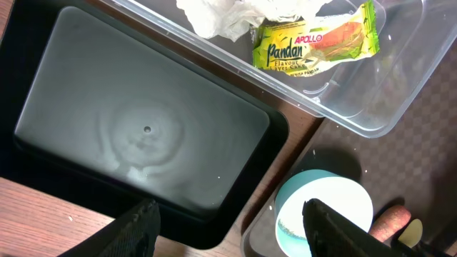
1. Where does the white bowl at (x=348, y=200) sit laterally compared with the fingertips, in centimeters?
right by 15 centimeters
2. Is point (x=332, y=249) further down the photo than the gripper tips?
yes
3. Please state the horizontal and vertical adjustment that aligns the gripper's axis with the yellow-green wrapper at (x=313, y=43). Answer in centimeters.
right by 9 centimeters, up by 5 centimeters
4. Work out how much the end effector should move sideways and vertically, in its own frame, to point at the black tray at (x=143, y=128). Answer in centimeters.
left by 10 centimeters, down by 5 centimeters
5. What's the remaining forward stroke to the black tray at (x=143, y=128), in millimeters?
about 169 millimeters
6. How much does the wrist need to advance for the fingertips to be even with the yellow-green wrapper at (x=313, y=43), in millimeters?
about 194 millimeters
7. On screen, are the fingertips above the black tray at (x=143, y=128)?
no
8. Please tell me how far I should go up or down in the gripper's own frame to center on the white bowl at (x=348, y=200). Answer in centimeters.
down by 13 centimeters
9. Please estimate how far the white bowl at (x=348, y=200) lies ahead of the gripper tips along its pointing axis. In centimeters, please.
about 15 centimeters
